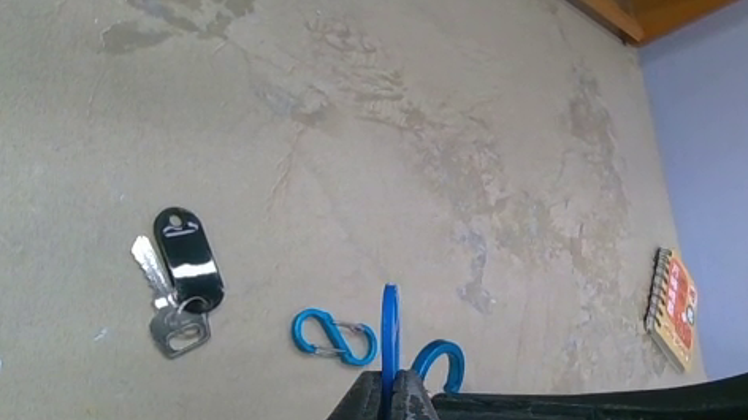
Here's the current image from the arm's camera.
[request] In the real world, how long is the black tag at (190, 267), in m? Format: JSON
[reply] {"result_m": 0.049}
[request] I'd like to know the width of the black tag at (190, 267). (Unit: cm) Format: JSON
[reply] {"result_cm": 2.1}
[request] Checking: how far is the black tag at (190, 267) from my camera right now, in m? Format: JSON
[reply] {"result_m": 0.271}
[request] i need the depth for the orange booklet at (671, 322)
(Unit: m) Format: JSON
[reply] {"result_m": 0.589}
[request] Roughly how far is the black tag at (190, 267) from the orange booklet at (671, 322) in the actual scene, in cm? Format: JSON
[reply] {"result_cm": 46.8}
